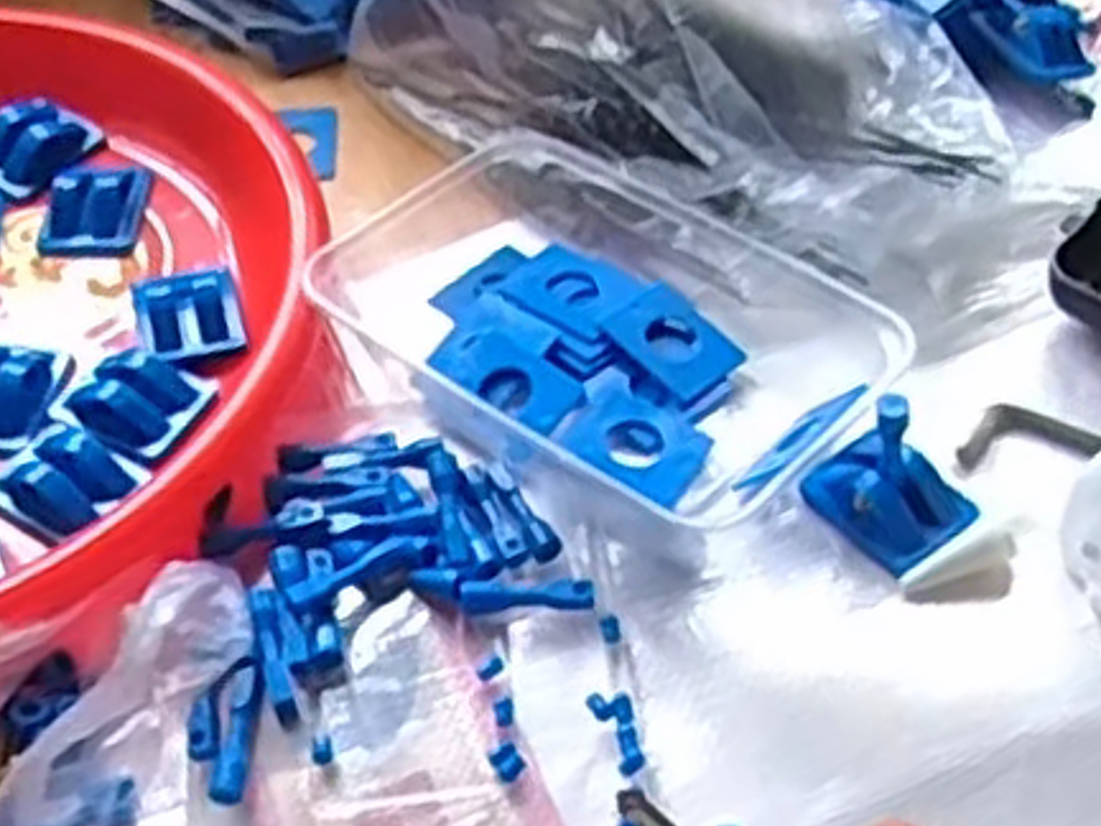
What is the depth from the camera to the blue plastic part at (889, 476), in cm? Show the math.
Edges: (845, 444), (949, 547)
Actual span parallel to the image plane ≈ 4.2 cm
Span in pixels = √((949 − 845)² + (547 − 444)²) = 146 px
Focal length ≈ 1600 px
Depth = focal length × actual span ÷ span in pixels = 1600 × 4.2 ÷ 146 = 46.0 cm
